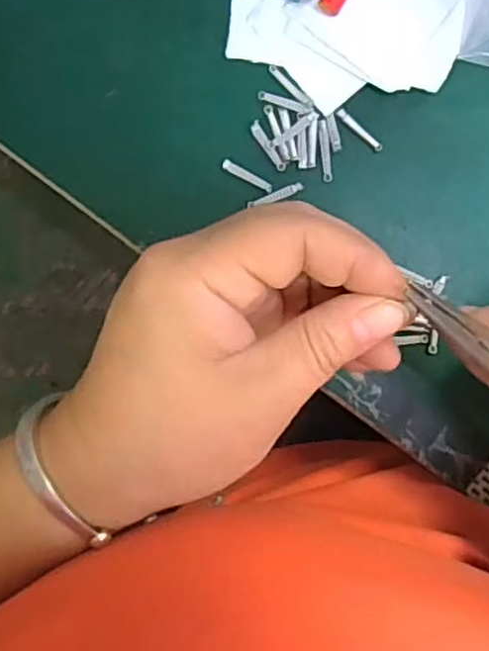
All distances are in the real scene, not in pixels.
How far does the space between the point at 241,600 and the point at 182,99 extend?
0.197m

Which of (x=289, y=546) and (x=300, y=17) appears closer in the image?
(x=289, y=546)

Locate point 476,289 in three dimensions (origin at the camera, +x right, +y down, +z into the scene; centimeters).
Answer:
(9.9, -1.5, 28.1)

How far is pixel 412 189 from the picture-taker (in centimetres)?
28.1

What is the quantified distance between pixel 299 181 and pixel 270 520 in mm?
141

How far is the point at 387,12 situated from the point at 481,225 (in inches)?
3.72

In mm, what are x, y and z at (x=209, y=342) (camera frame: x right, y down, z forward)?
(-9, 4, 187)

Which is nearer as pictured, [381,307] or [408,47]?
[381,307]

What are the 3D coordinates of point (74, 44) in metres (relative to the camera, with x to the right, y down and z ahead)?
(-0.069, -0.117, 0.286)

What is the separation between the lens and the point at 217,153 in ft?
0.927

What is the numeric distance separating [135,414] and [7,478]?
0.047m

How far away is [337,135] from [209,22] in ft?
0.229

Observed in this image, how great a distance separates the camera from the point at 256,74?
279 mm

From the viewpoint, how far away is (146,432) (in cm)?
18.7

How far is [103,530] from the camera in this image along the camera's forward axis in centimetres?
20.5

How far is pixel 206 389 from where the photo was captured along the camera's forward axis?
0.611 ft

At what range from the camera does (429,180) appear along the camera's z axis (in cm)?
28.1

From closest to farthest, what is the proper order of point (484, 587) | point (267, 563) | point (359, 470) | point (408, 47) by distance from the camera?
point (267, 563) → point (484, 587) → point (408, 47) → point (359, 470)

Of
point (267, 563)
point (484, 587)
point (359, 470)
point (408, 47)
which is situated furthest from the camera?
point (359, 470)

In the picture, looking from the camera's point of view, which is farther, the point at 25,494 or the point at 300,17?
the point at 300,17

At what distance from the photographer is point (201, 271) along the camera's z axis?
0.185 meters

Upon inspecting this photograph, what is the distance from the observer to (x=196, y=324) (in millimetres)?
185

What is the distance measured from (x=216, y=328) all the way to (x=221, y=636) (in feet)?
0.252
